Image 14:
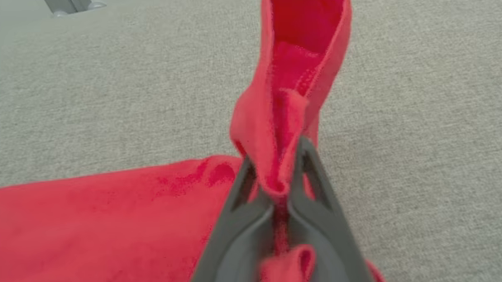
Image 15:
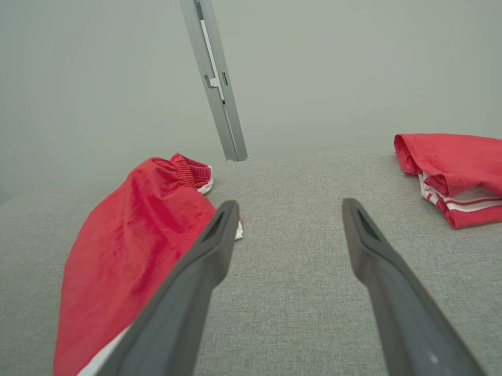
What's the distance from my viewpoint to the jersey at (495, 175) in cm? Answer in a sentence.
I'd estimate 24.2 cm.
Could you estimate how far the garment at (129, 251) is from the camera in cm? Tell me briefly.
Close to 24.2 cm.
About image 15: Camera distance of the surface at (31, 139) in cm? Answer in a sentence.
The surface at (31, 139) sits about 92.2 cm away.
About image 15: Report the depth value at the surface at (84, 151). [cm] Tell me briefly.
Close to 91.7 cm.
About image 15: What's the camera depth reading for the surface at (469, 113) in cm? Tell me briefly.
Roughly 67.0 cm from the viewpoint.
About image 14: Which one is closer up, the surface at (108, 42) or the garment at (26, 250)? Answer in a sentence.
It's the garment at (26, 250).
